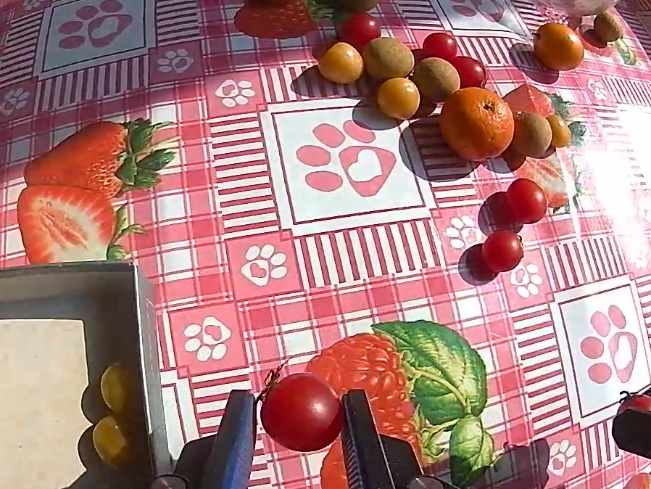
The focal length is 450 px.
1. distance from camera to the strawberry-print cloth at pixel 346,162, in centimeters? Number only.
21.3
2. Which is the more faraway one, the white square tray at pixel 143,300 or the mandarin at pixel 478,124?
mandarin
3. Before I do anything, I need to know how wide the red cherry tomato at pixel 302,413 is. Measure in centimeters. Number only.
2.2
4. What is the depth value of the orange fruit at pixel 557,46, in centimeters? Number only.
22.4
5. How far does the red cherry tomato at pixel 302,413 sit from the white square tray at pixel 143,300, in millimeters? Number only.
82
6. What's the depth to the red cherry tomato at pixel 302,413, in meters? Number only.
0.112
